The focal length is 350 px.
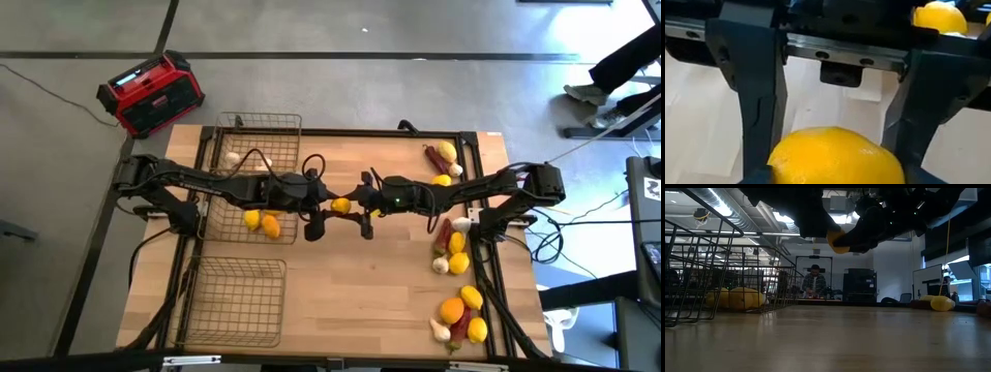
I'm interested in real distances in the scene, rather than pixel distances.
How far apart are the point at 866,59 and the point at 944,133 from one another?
0.243 m

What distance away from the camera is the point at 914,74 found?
0.133 metres

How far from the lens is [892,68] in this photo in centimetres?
15.9

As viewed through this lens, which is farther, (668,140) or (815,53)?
(668,140)

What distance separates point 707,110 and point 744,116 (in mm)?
262

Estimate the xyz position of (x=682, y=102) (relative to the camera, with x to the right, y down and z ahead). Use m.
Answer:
(-0.165, 0.012, 0.381)

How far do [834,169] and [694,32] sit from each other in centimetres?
10.1

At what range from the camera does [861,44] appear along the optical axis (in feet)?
0.507

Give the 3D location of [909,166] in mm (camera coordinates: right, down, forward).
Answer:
(24, 22, 101)

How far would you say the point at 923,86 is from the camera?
0.133m

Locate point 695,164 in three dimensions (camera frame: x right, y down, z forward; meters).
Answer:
(-0.130, 0.070, 0.323)

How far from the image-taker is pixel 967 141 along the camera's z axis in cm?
36.1

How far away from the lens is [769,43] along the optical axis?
133mm

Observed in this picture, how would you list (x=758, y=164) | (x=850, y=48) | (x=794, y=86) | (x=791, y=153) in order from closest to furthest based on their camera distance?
(x=791, y=153), (x=758, y=164), (x=850, y=48), (x=794, y=86)

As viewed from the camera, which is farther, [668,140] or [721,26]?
[668,140]

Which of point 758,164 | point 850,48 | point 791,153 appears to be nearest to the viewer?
point 791,153

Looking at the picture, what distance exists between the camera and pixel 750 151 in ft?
0.431

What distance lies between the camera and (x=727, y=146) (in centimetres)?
34.1

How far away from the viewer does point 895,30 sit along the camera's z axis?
145mm

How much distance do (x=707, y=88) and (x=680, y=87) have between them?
32 mm

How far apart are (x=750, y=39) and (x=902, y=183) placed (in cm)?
7.7

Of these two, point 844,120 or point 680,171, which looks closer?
point 680,171

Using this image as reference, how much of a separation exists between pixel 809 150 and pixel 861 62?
6.9 cm
